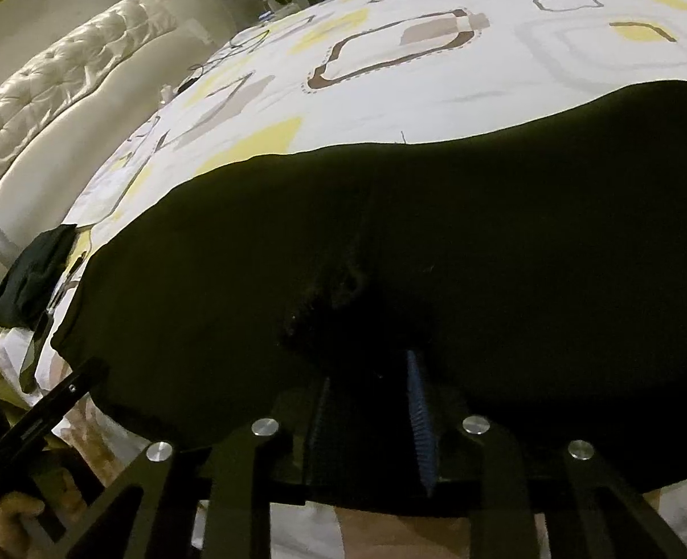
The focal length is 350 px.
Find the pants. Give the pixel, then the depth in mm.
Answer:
(483, 257), 137 mm

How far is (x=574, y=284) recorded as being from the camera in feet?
0.357

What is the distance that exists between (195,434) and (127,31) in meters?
1.604

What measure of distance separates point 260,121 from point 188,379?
14.17 inches

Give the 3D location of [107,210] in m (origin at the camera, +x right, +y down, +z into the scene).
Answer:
(-0.481, -0.135, 0.582)

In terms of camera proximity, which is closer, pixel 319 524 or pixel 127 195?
pixel 319 524

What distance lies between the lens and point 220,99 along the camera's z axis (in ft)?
2.160

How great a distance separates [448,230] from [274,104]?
403 millimetres

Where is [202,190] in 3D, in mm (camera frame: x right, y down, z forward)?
(-122, -75, 275)

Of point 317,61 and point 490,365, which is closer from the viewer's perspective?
point 490,365

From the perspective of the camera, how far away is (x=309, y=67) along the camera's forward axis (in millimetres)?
496

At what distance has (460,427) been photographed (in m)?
0.069

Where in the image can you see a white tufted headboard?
[28, 113]

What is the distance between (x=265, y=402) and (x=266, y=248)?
0.307ft

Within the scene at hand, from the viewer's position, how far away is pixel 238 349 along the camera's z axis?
0.182 m

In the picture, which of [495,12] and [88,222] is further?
[88,222]

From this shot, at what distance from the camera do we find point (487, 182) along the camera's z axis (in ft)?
0.511

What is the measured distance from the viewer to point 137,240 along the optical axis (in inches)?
12.17

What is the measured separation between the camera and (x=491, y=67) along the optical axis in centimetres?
26.9
